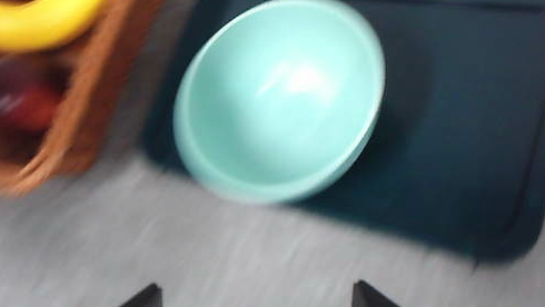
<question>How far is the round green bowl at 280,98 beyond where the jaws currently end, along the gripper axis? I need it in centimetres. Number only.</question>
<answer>23.2</answer>
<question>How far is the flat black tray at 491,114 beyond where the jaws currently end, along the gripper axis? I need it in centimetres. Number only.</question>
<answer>17.9</answer>
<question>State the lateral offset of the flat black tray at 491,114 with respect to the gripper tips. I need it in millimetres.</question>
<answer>right by 136</answer>
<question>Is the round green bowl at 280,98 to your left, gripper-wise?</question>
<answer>no</answer>
